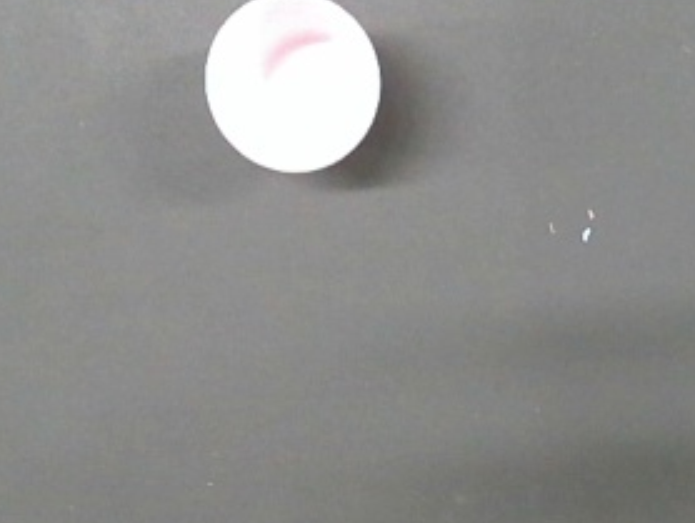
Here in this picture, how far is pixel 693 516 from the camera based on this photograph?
53.8cm

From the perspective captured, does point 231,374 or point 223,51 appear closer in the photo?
point 223,51

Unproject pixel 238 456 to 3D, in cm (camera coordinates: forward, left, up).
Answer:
(55.1, 6.2, -11.2)

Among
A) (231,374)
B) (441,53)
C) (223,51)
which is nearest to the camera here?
(223,51)

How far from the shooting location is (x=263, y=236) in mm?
529

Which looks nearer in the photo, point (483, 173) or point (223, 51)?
point (223, 51)

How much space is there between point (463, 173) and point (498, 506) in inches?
7.49

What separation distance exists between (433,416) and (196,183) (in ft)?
0.59

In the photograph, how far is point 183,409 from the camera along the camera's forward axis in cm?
54.8

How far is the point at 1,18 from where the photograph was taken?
0.52 metres

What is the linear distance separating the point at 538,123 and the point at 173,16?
0.637 feet

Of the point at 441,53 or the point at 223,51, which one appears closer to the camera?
the point at 223,51

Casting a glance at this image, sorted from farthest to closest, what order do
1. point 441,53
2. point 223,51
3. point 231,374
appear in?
point 231,374, point 441,53, point 223,51

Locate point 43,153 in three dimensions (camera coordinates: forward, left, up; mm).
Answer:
(530, 160, 55)

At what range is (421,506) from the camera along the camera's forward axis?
54.8 centimetres

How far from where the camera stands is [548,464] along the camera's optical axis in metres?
0.54

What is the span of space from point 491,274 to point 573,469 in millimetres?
123

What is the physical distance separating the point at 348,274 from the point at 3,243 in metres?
0.19

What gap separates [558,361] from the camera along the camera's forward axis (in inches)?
20.82

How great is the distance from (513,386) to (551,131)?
0.456ft

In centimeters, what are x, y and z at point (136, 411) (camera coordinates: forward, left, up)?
(55.0, 12.0, -8.6)

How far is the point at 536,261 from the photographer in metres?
0.52

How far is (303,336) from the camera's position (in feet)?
1.76
